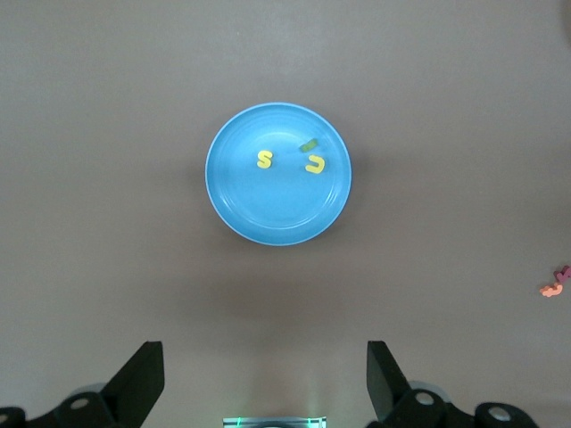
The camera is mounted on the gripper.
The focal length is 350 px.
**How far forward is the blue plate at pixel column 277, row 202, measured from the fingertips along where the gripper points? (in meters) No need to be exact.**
0.34m ahead.

